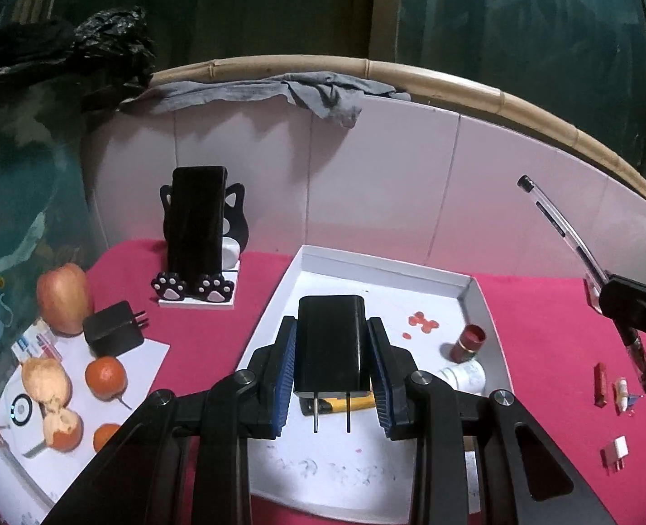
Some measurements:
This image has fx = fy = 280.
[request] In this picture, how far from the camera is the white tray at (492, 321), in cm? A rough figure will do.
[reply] 28 cm or so.
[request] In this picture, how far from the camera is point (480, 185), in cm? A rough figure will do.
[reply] 35 cm or so.
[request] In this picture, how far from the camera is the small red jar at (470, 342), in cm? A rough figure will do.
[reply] 26 cm or so.
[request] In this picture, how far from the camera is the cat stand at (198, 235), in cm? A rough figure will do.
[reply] 31 cm or so.
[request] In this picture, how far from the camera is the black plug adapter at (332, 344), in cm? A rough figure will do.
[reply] 10 cm or so.
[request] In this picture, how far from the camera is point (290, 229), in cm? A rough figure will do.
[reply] 40 cm or so.
